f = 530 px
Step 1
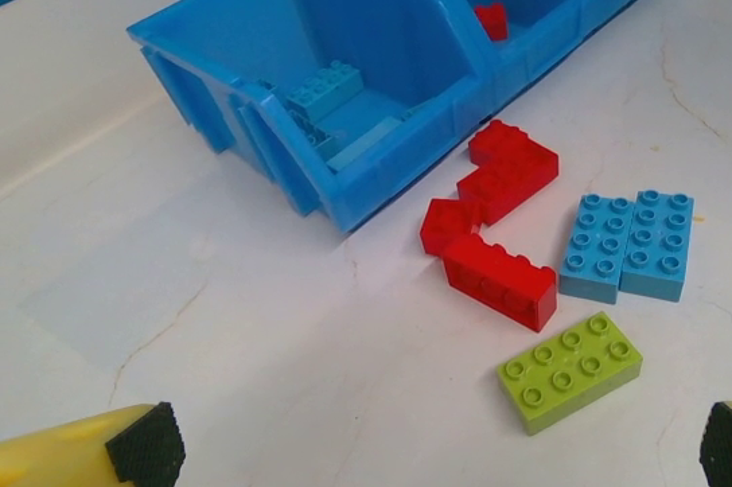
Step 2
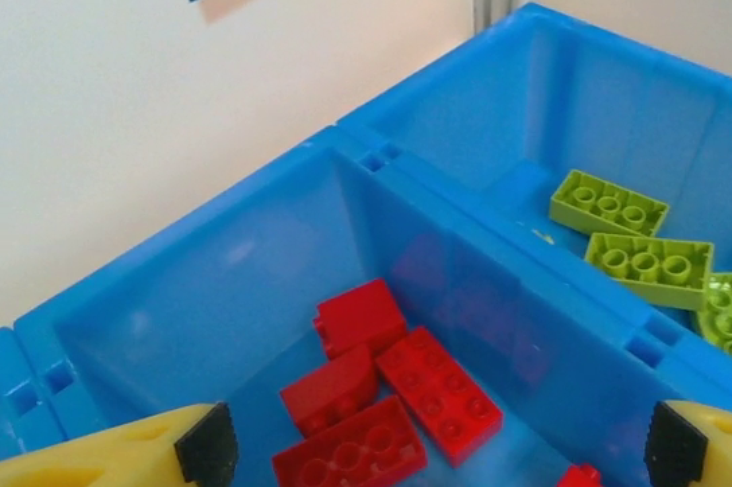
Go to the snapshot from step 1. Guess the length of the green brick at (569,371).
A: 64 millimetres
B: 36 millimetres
A
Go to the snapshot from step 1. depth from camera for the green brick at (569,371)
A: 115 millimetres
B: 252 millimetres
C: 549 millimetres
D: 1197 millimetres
B
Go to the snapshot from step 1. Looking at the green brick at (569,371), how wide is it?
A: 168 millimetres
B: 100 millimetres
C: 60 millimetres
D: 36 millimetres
D
